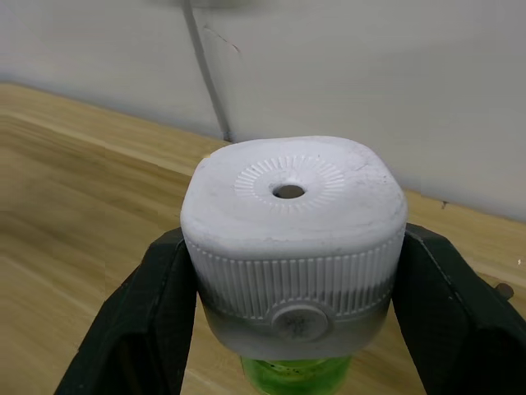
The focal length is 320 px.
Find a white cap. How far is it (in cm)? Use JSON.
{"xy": [292, 222], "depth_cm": 6.9}
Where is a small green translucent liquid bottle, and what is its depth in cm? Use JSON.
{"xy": [306, 376], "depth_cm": 8.9}
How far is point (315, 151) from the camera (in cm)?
9.8
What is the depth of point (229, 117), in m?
0.31
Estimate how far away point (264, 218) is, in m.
0.07
